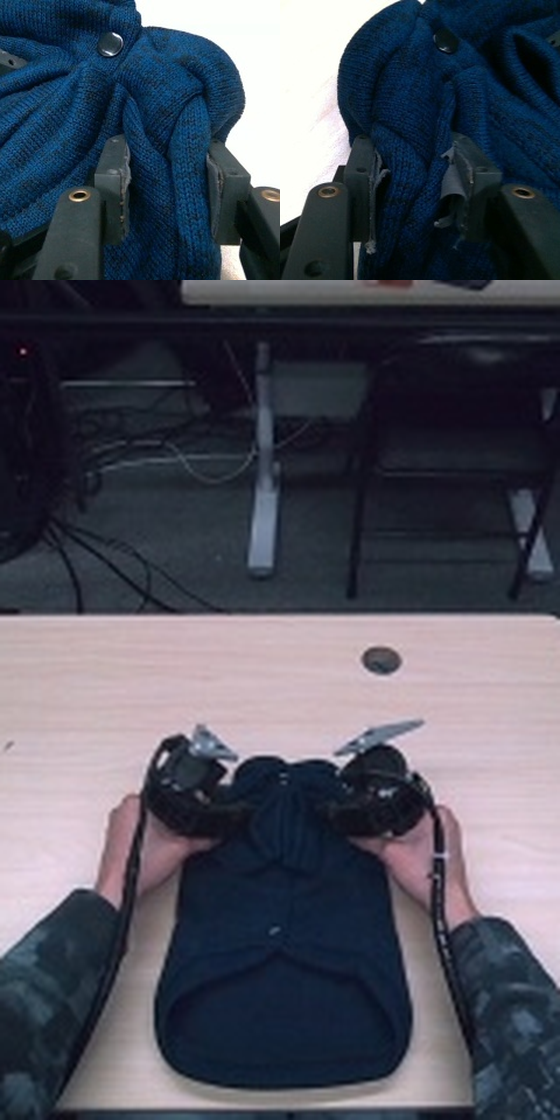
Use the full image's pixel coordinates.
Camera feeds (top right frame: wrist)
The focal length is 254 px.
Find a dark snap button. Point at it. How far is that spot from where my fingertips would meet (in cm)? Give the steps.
Where the fingertips would meet: at (411, 157), depth ≈ 11.4 cm
Dark snap button: at (446, 40), depth ≈ 9.5 cm
Ahead = object depth − fingertip depth = 9.5 − 11.4 = -1.9 cm
Right of the fingertips ≈ 1.2 cm
Down from the fingertips ≈ -4.5 cm
Distance = √(ahead² + right² + down²) = √((-1.9)² + 1.2² + (-4.5)²) = 5.0 cm
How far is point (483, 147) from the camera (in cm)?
8.9
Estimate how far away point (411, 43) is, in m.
0.088
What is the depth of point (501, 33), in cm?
10.0
